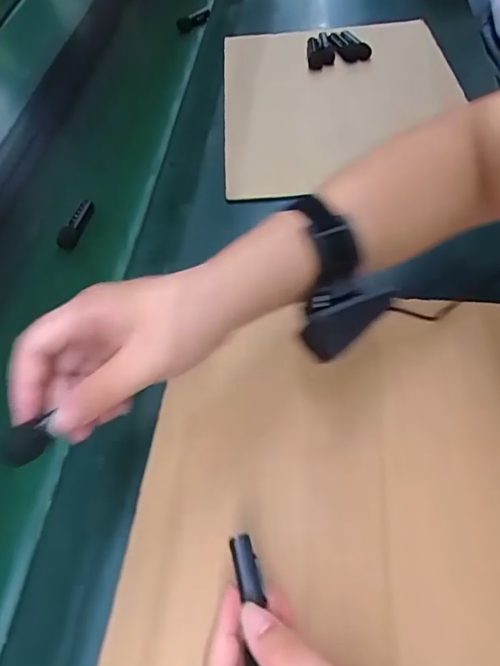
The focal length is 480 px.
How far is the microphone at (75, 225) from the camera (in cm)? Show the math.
Edge pixels: (88, 200), (62, 249)
True size across the line of sight: about 6.2 cm
Apparent size = sqrt((88 - 62)^2 + (249 - 200)^2) = 55 px
Depth = focal length * true size / apparent size = 480 * 6.2 / 55 = 54.1 cm
